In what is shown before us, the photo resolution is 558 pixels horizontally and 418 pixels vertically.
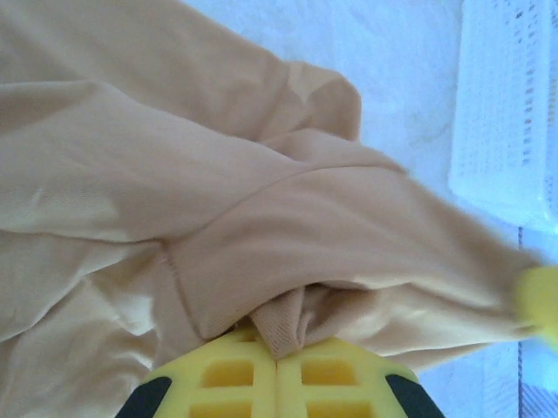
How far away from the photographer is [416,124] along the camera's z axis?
373 mm

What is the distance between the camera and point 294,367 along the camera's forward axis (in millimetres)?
66

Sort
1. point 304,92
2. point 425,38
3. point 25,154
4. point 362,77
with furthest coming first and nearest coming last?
point 425,38 → point 362,77 → point 304,92 → point 25,154

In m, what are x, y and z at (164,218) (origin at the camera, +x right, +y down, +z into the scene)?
(-0.047, 0.003, 0.146)

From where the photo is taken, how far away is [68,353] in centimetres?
16.1

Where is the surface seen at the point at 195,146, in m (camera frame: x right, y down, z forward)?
(-0.037, -0.030, 0.160)

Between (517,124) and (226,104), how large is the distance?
11.66 inches

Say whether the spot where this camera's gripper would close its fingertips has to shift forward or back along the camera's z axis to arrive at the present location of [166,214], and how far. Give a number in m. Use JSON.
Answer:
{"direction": "forward", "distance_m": 0.053}

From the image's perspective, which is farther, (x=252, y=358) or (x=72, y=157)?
(x=72, y=157)

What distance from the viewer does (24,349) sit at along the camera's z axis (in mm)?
150

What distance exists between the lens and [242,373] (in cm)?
7.1

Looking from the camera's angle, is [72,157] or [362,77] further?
[362,77]

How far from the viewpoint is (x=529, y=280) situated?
0.11 m

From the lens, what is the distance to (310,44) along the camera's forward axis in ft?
0.92

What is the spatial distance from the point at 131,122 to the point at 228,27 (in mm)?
117

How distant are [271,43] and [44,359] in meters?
0.24

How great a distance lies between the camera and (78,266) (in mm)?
154

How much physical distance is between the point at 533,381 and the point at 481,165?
430mm

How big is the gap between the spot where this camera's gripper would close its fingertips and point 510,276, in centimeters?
8.1

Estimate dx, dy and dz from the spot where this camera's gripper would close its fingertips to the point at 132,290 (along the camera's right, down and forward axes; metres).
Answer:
(-0.068, 0.003, 0.069)

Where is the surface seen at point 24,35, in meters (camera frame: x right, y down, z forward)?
(-0.120, -0.084, 0.163)

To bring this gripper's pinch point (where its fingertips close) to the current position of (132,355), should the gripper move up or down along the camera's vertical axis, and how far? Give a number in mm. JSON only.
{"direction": "down", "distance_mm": 41}

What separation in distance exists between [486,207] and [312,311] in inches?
17.05

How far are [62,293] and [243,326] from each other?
0.372ft

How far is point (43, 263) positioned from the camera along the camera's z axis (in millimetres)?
152

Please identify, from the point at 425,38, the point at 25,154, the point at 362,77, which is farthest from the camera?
the point at 425,38
